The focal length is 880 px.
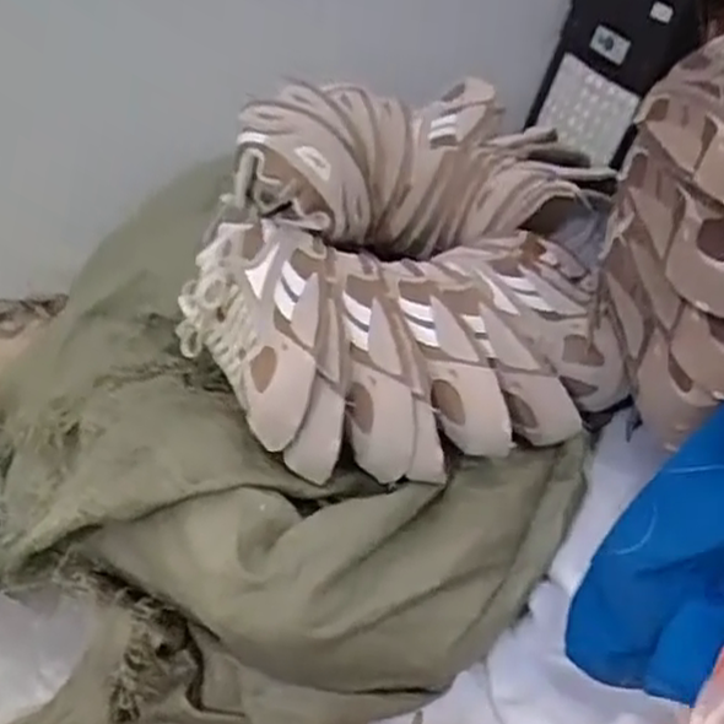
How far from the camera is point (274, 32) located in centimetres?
83.2

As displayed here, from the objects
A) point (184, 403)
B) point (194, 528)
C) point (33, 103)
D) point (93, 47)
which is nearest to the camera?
point (194, 528)

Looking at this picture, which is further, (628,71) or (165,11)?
(628,71)

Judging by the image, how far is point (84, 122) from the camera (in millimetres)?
1245

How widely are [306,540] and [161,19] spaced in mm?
577

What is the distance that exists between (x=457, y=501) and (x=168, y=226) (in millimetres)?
762

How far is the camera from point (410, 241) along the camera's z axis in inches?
37.85

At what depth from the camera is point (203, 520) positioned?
743 millimetres

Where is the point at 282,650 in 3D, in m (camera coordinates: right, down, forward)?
(-0.062, 0.225, 0.677)

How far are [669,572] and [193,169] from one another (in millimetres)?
823

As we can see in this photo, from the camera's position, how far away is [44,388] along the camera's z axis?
106.6 cm

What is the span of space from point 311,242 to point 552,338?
0.254m

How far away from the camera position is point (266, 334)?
0.783 metres

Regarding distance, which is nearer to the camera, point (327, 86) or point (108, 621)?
point (108, 621)

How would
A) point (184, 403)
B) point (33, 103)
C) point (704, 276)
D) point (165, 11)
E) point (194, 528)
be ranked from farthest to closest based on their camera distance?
point (33, 103)
point (165, 11)
point (184, 403)
point (194, 528)
point (704, 276)

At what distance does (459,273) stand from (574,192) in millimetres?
229

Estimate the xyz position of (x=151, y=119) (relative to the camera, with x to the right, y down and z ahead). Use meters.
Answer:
(-0.270, -0.311, 1.164)

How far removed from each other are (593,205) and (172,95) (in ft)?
1.709

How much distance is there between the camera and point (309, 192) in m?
0.808

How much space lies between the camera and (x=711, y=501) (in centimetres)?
71.2

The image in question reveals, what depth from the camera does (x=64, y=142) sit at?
1.301 m

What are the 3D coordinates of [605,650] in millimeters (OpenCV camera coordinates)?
(210, 250, 739)

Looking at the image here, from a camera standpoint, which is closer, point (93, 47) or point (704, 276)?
point (704, 276)
